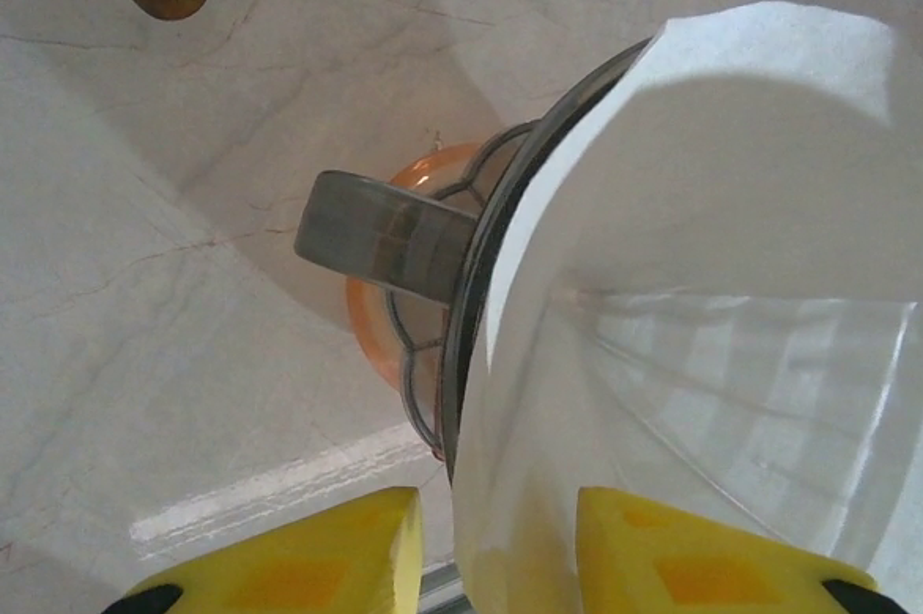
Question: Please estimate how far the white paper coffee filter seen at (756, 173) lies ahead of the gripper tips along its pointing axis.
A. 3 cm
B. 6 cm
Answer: A

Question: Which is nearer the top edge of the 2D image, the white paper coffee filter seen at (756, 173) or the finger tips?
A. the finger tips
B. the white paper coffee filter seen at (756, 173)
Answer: B

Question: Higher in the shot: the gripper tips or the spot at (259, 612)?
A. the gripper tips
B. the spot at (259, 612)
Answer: A

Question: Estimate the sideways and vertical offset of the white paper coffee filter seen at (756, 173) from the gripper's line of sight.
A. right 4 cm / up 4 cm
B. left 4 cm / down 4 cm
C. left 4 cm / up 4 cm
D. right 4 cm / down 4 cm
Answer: A

